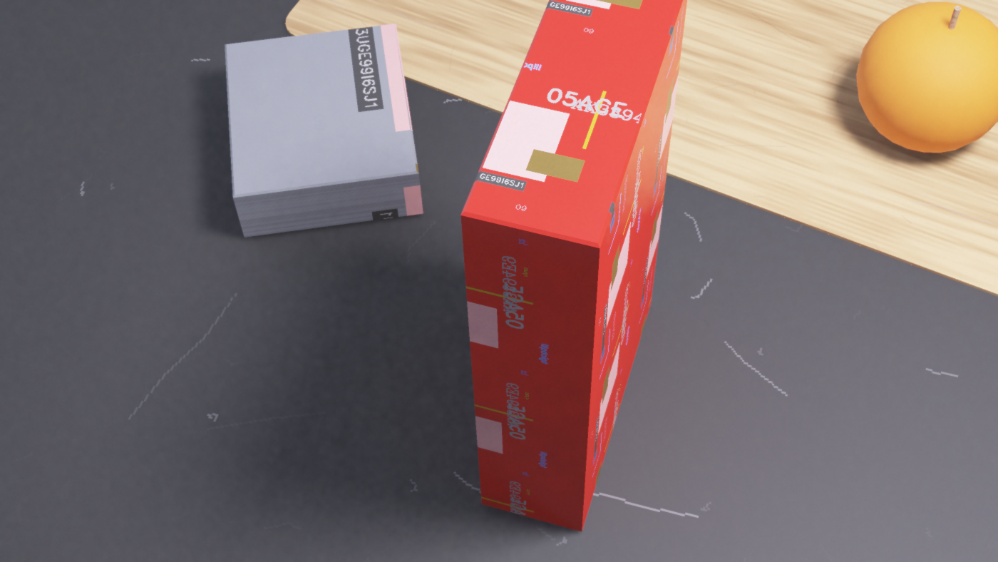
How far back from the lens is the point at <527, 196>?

0.356 metres

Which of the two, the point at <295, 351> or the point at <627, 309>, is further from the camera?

the point at <295, 351>

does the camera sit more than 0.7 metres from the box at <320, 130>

no

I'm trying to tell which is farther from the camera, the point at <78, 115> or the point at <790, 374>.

the point at <78, 115>

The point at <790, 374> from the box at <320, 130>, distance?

0.204 metres

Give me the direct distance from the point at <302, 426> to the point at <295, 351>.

0.033 metres

